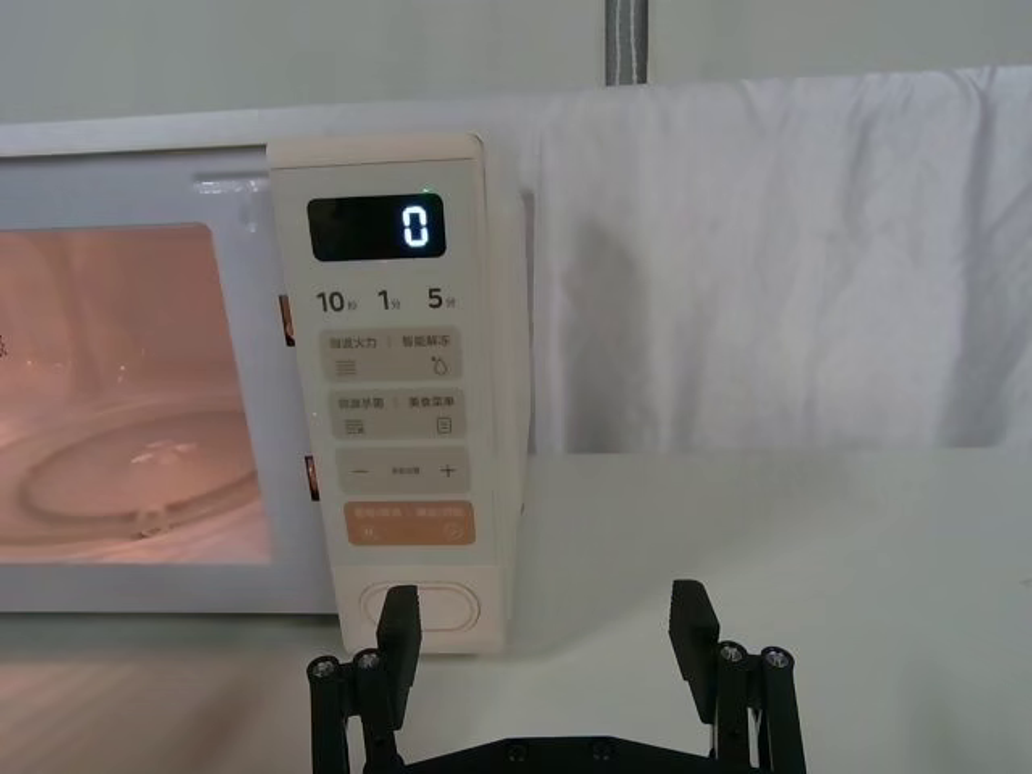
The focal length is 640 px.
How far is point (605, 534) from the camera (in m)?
0.433
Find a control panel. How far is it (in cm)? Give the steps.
Location: (405, 389)
Endpoints: (387, 134), (452, 653)
Span in pixels = √((452 − 387)² + (653 − 134)²) = 523 px
True span ≈ 23.9 cm
Distance = focal length × true span / span in pixels = 640 × 23.9 / 523 = 29.2 cm
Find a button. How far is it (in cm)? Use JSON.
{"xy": [432, 610], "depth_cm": 30.6}
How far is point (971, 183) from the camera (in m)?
0.542
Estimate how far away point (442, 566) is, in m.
0.296
